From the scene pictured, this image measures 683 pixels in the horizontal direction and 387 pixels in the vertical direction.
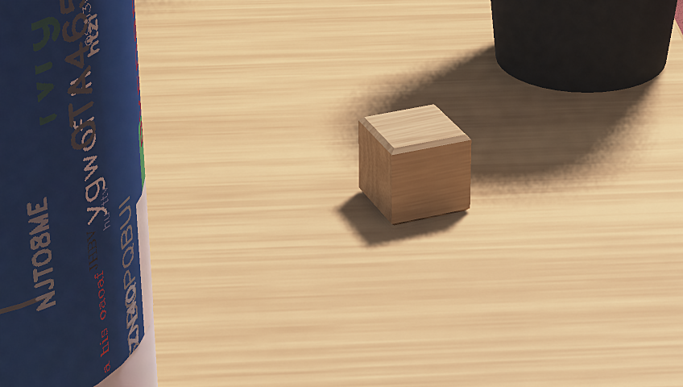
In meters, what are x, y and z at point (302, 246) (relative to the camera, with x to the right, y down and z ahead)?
(-0.010, 0.013, 0.516)

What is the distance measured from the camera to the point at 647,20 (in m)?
0.587

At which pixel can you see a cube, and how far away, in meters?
[414, 164], 0.518 meters

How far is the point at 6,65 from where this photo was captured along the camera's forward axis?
0.346 metres

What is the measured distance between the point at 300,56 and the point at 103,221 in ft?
0.818

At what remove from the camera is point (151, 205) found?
21.10 inches

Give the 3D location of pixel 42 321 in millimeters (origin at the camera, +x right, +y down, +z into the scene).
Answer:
(-54, 23, 371)

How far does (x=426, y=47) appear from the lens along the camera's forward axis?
624 mm

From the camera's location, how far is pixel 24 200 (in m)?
0.359

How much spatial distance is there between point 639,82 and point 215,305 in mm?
168

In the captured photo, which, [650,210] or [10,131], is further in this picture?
[650,210]

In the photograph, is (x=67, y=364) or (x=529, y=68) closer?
(x=67, y=364)

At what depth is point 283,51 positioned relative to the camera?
62.3 cm

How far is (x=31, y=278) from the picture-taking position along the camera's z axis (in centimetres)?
36.6

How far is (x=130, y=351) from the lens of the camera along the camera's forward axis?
39.6cm

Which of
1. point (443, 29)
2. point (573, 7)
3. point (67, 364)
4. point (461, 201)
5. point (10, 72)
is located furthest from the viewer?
point (443, 29)

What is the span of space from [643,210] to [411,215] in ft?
0.197

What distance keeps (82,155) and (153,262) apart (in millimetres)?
146
